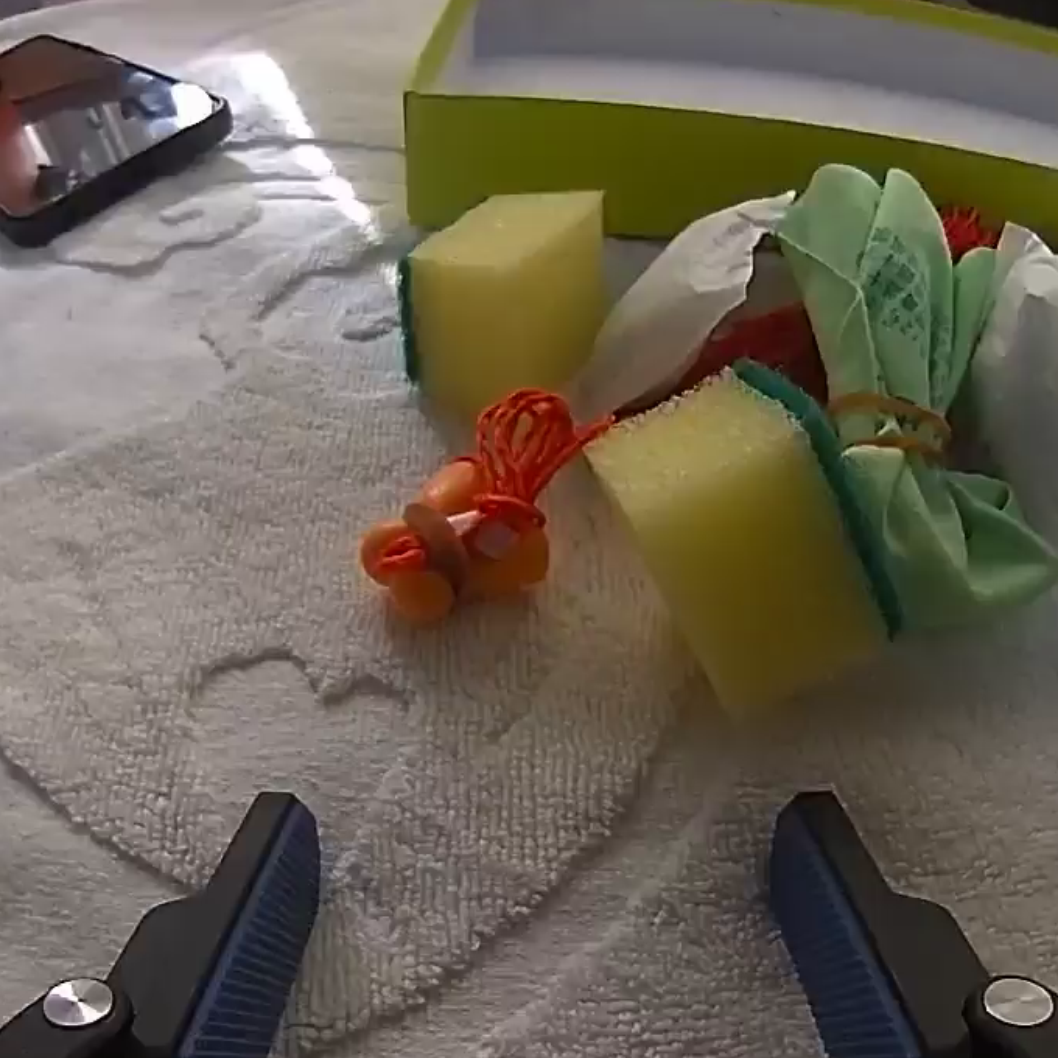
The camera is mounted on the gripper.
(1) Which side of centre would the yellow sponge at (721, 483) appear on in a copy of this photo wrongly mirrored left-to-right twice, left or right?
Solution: right
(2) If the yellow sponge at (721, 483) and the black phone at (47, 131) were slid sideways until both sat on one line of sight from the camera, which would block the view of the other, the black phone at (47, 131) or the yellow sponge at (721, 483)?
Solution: the yellow sponge
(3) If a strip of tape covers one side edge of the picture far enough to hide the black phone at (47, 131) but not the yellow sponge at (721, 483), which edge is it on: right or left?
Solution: left
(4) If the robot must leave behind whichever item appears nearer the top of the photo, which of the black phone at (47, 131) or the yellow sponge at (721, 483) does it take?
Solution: the yellow sponge
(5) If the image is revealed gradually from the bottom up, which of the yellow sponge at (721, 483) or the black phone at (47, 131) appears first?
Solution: the yellow sponge
